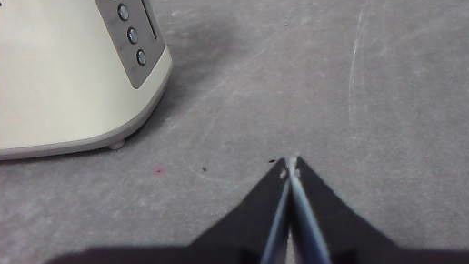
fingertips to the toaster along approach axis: 185 mm.
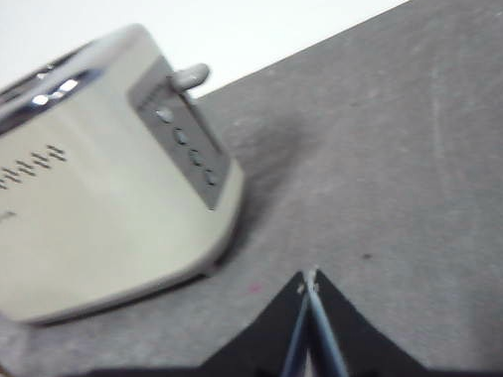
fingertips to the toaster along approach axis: 189 mm.
